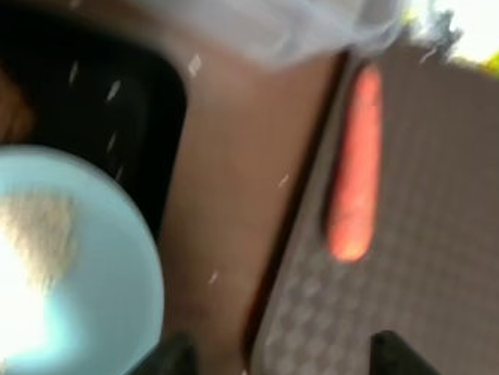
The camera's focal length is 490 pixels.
Up-down offset from the TCP line to the black tray at <38, 42>, per the wrist camera? -> up by 2.9 centimetres
Quick check: fingertips to the black tray at <38, 42>, along the approach axis, how far? -> 18.0 centimetres
how much do we shift the wrist sideways to center the fingers on the black tray at <38, 42> -> left by 12.5 centimetres
